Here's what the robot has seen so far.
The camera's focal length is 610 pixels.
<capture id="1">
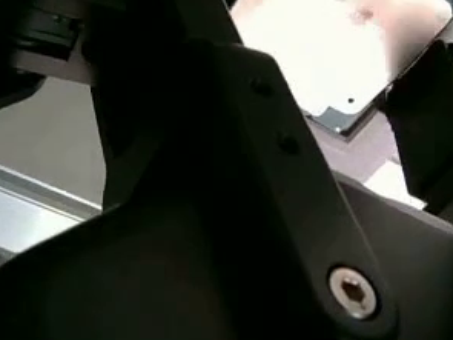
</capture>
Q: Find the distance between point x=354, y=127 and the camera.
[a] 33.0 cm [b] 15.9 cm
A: b
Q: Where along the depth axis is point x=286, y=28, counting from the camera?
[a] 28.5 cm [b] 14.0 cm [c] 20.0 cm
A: b
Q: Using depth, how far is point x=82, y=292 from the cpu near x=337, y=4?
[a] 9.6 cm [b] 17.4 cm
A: a
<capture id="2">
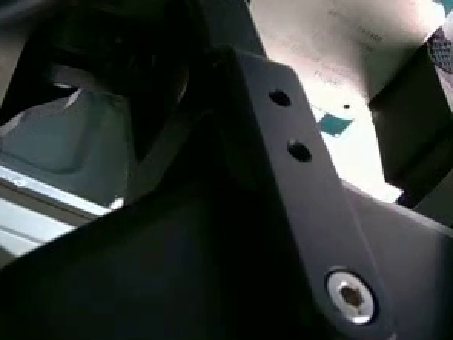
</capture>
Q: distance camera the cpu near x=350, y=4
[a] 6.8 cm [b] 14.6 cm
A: b
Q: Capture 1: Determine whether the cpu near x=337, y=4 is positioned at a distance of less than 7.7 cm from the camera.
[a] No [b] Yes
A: a
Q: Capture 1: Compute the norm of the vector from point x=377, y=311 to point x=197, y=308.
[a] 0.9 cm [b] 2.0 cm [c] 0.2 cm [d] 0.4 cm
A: b
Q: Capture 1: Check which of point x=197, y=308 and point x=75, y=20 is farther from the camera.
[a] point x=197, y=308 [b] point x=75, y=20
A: b
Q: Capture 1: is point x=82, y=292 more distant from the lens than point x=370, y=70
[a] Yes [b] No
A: b
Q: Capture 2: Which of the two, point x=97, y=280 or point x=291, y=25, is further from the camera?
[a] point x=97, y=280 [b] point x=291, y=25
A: b
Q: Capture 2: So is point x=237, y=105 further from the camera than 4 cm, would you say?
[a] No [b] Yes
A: b
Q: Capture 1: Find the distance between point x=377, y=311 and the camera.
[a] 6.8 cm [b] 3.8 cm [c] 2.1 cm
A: a
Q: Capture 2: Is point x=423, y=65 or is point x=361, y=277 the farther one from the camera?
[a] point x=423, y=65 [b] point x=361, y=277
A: a
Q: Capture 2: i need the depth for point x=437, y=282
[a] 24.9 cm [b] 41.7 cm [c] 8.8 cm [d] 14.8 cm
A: c
